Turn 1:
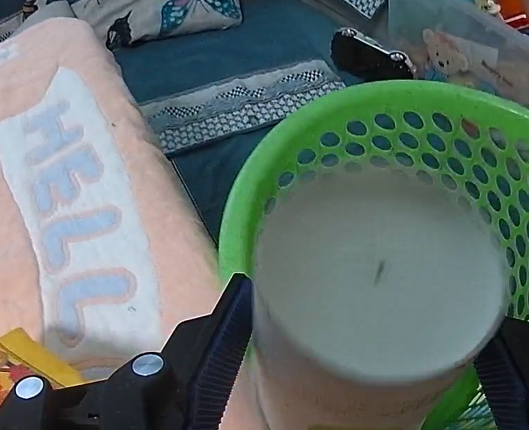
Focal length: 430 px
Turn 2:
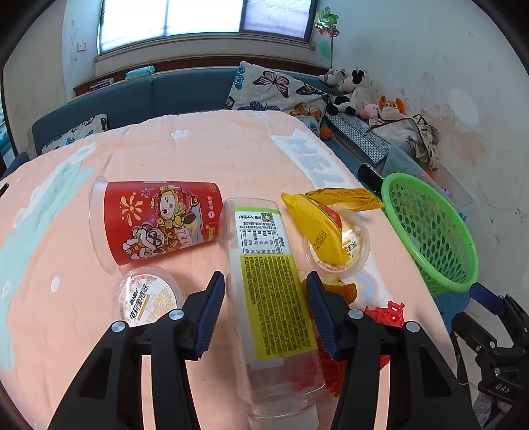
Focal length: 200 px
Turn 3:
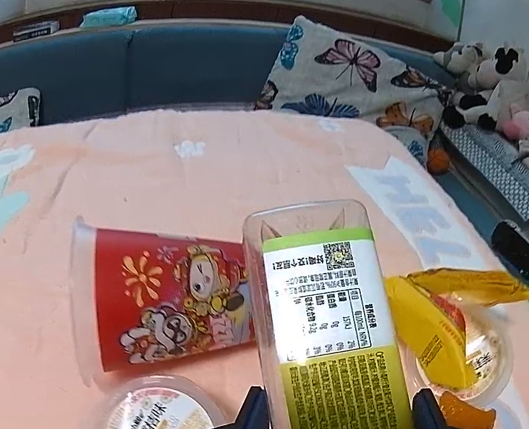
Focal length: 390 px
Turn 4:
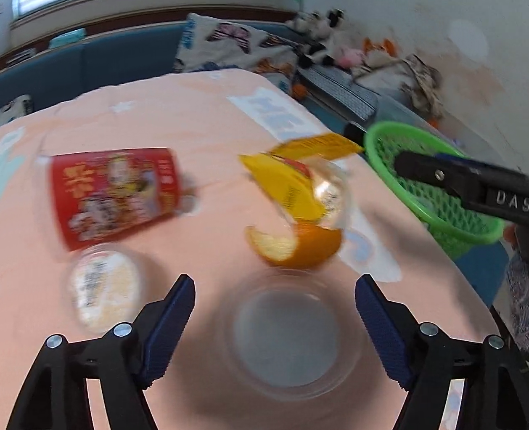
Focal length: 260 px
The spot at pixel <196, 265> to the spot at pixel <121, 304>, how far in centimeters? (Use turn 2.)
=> About 8.2cm
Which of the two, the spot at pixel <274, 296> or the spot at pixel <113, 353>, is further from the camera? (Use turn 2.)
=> The spot at pixel <274, 296>
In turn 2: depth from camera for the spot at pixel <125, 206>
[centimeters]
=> About 12.9cm
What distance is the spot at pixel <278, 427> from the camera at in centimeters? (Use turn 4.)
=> About 11.8cm
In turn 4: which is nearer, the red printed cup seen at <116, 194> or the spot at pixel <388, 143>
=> The red printed cup seen at <116, 194>
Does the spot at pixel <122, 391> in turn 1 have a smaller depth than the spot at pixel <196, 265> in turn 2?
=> Yes
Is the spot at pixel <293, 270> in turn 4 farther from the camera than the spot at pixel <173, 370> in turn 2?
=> Yes
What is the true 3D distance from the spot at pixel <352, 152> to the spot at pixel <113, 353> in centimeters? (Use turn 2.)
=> About 121.2cm
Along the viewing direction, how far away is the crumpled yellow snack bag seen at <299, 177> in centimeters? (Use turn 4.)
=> About 20.2cm
